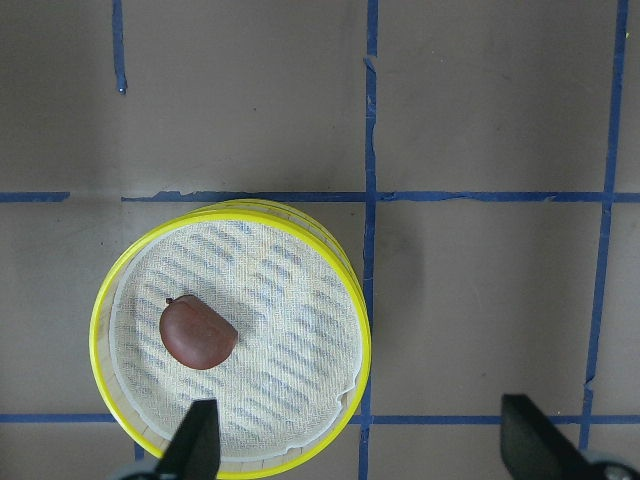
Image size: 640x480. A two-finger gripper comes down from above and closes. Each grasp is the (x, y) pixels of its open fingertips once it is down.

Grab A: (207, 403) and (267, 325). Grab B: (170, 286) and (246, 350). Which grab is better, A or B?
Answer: B

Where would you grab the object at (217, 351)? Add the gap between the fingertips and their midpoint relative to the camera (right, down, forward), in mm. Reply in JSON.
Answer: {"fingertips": [[166, 353], [238, 311]], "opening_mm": 71, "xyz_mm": [-99, 76, 384]}

